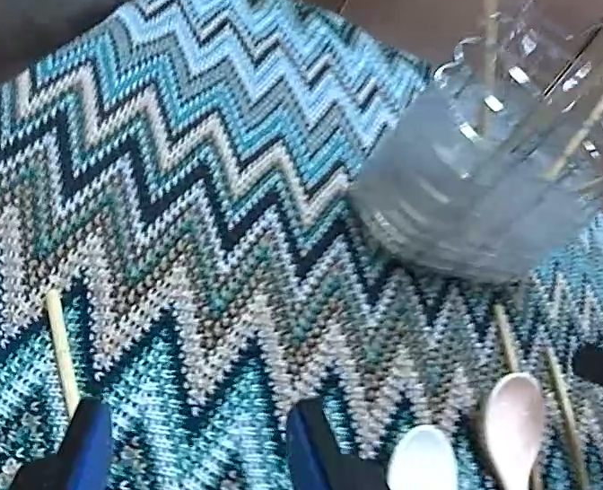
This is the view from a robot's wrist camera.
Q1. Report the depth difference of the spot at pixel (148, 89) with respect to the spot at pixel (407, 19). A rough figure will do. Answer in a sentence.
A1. My estimate is -77 centimetres.

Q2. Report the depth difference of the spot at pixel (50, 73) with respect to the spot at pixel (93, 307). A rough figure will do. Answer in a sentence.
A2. My estimate is 6 centimetres.

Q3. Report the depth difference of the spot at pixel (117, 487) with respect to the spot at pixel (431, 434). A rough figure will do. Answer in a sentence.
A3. My estimate is -6 centimetres.

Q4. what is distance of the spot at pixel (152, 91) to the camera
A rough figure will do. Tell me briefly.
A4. Estimated at 31 centimetres.

